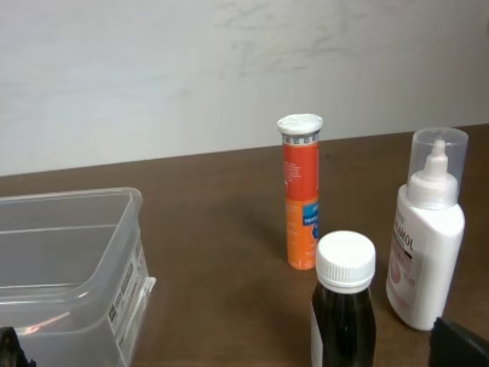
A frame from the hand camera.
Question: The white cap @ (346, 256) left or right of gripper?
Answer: right

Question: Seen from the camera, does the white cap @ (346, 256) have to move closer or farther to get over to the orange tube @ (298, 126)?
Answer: farther

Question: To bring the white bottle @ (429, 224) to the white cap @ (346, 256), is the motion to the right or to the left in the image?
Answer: left

